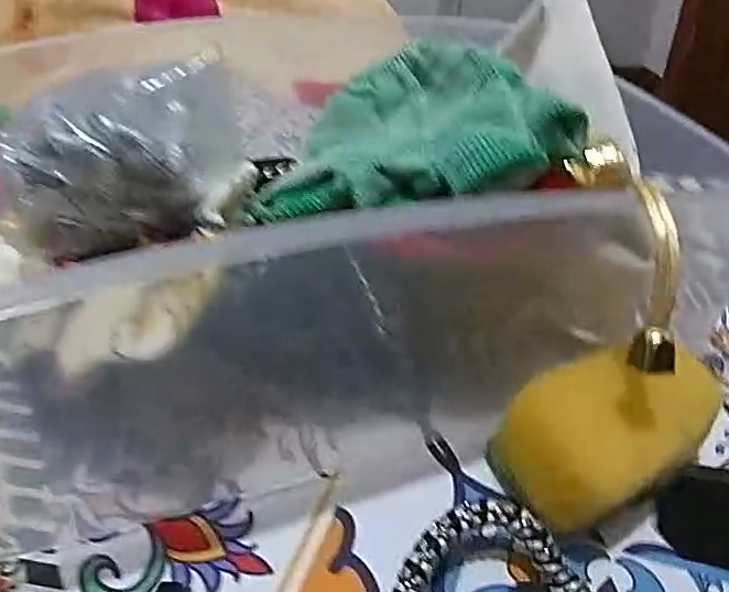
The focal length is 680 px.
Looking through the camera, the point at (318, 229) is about 0.116 m away.
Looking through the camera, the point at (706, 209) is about 0.159 m away.
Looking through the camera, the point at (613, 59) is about 2.110 m away.
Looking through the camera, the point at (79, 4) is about 0.557 m away.
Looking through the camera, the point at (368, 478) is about 0.168 m away.
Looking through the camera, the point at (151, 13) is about 0.590 m away.
